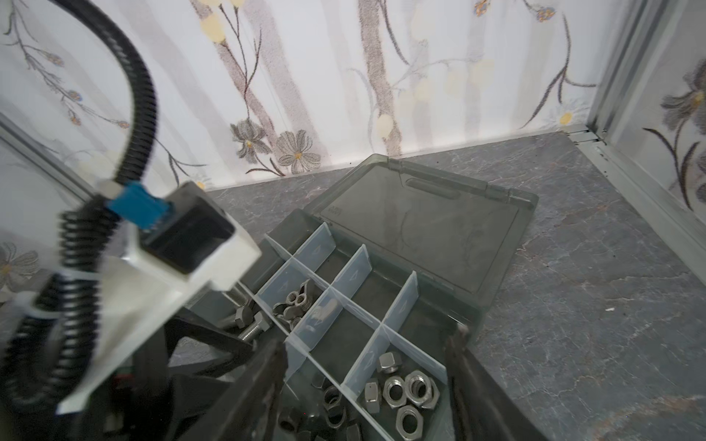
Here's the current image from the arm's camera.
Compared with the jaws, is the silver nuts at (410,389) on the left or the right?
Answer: right
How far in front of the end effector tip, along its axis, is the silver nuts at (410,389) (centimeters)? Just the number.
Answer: 7.9
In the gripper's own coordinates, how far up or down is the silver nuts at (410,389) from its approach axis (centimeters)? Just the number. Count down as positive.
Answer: 15.4
